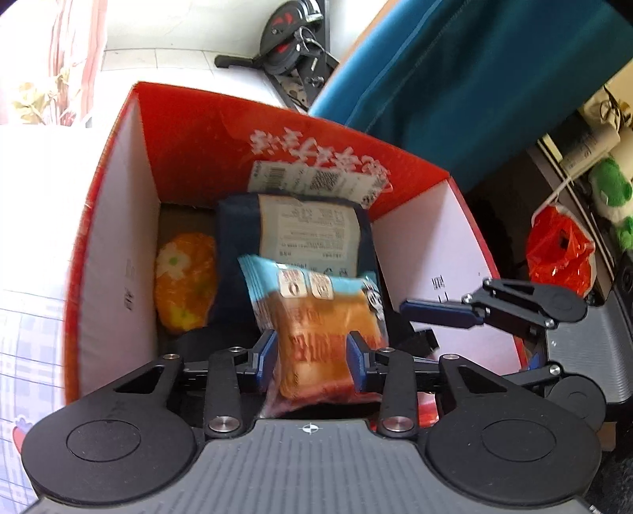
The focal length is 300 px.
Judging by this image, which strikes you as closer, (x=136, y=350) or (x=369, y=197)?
(x=136, y=350)

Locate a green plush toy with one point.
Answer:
(609, 186)

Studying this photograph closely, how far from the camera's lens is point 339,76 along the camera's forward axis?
1.166 feet

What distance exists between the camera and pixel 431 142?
0.378 meters

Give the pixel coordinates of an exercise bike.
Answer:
(293,44)

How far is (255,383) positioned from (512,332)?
0.175 meters

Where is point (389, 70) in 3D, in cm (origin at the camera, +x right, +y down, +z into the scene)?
(8.9, -22.5, 27.7)

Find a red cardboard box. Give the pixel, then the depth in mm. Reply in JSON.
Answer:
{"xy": [119, 237], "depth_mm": 128}

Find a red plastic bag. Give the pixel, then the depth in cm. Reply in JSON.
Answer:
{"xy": [562, 249], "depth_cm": 31.7}

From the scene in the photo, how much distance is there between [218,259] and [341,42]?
1.400 m

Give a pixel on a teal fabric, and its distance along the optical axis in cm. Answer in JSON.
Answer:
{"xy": [475, 79], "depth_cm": 27.5}

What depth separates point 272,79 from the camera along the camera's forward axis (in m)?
1.407

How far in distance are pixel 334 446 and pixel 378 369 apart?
0.164 feet

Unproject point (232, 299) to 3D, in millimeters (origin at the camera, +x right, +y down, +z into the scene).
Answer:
(-53, 21, 192)

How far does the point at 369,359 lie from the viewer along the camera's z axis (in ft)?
0.347

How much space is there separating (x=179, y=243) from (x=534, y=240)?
47.1cm

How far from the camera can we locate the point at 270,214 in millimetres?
211

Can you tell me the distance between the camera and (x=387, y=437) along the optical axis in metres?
0.056

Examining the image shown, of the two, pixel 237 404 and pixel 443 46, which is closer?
pixel 237 404

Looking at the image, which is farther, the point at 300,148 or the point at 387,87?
the point at 387,87

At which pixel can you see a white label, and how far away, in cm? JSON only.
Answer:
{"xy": [309, 233], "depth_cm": 22.9}

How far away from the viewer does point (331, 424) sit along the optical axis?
2.37 inches

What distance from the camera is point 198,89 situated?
0.154m
